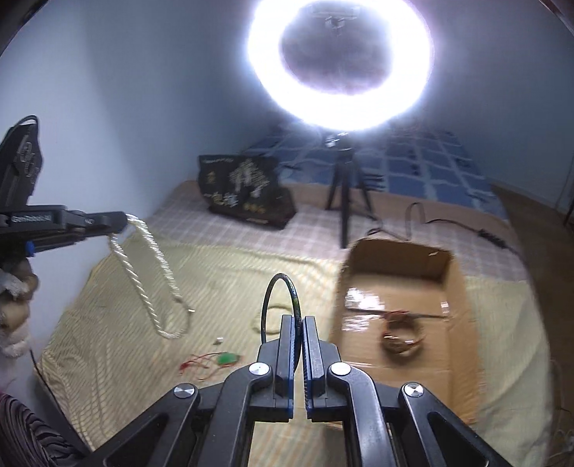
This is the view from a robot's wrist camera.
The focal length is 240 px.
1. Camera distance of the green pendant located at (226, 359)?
11.2 in
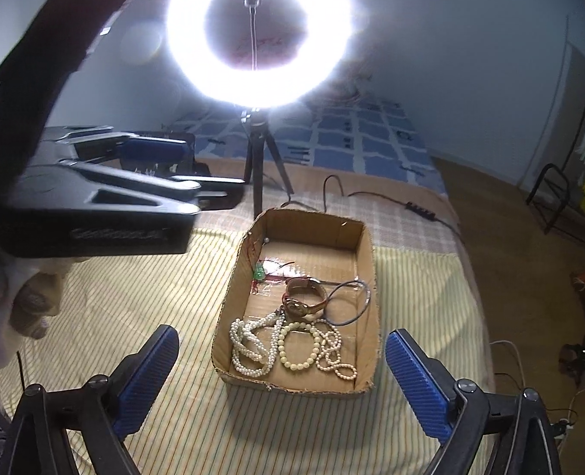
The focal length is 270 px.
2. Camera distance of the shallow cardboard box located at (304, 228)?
16.9 in
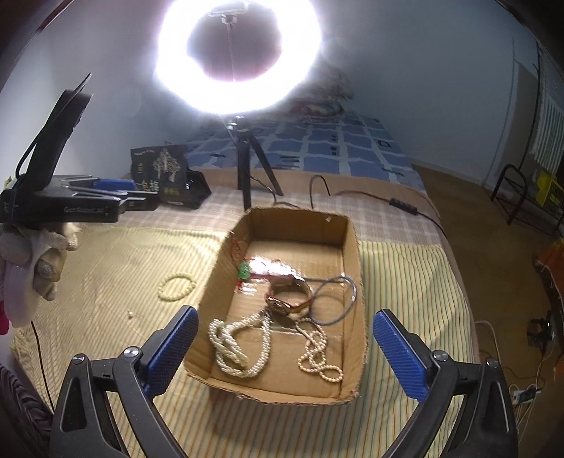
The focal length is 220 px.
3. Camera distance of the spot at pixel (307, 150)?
28.5 in
